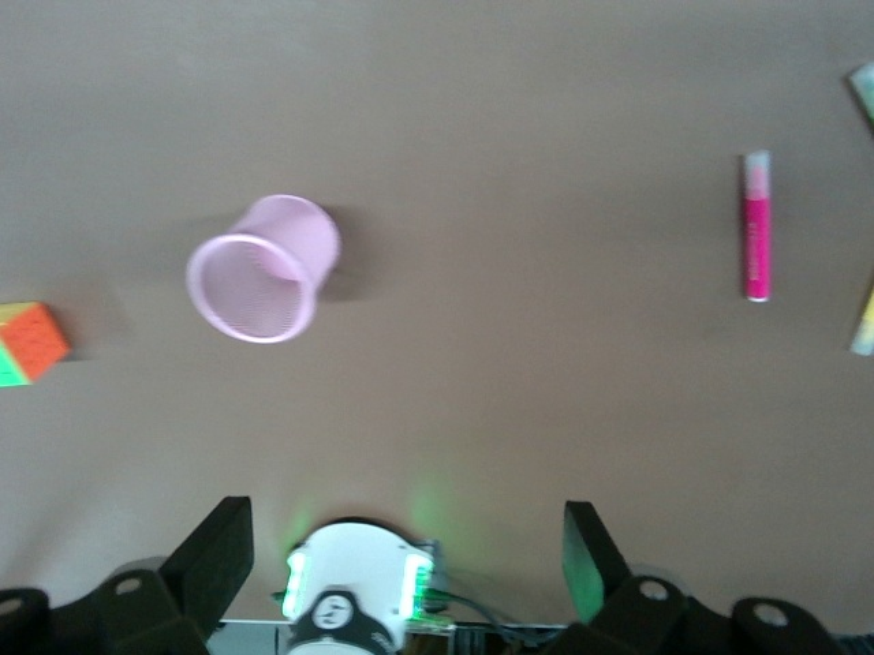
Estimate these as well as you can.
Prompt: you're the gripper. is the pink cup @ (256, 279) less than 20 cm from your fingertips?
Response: No

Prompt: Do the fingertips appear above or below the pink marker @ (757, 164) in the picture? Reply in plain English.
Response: The fingertips appear below the pink marker @ (757, 164) in the picture.

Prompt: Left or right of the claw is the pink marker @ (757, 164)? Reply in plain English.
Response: In this image, the pink marker @ (757, 164) sits on the gripper's right.

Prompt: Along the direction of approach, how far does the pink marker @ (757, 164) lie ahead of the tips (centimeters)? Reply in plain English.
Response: Projected onto the approach axis, the distance from the fingertips to the pink marker @ (757, 164) comes to 25.7 cm.

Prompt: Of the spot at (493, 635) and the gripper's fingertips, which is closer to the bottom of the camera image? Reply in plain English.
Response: The spot at (493, 635) is closer to the bottom edge than the gripper's fingertips.

